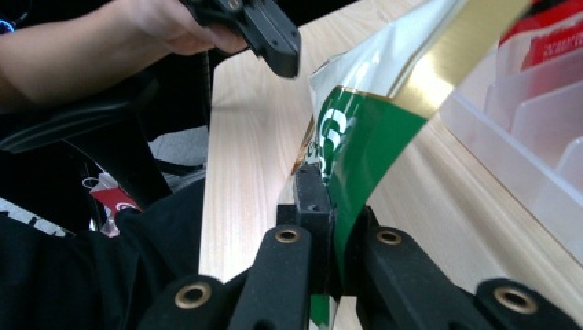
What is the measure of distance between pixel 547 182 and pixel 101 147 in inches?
17.28

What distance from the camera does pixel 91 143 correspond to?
37.7 centimetres

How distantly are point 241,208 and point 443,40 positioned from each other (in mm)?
221

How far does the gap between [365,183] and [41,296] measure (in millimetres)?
299

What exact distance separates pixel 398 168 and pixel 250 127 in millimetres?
170

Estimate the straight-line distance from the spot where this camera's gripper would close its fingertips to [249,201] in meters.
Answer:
0.152

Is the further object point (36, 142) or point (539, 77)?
point (36, 142)

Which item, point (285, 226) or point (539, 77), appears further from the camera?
point (539, 77)

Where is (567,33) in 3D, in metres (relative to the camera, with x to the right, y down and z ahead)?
(0.141, -0.067, 0.152)

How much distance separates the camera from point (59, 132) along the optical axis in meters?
0.361

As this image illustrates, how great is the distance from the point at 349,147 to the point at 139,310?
278 mm

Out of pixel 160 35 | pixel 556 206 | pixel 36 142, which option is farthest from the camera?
pixel 36 142

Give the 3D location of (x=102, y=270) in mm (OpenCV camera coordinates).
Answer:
(-183, 102, 288)

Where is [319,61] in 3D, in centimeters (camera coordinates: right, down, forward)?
(3.6, -13.0, 37.4)

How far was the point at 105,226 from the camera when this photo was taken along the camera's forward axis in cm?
117.1

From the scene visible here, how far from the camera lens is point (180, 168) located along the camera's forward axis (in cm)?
134.9

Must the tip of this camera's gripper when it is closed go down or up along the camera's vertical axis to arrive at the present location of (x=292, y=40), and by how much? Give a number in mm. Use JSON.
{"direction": "up", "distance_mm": 72}

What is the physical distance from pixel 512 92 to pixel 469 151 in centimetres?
5.7

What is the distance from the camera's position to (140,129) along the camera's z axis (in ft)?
1.323

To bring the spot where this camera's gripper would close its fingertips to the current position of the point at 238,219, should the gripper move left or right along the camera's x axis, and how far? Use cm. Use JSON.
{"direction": "left", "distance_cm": 5.2}

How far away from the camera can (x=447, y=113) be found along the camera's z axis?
0.689 ft

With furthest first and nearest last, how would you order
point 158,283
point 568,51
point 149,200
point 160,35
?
point 149,200 → point 158,283 → point 160,35 → point 568,51

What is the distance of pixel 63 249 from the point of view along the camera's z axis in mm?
294

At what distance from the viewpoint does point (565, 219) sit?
0.134 meters

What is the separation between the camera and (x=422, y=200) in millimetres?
200

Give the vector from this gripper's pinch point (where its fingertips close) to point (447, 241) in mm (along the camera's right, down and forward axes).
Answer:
(84, 39, 64)

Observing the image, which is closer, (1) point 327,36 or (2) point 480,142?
(2) point 480,142
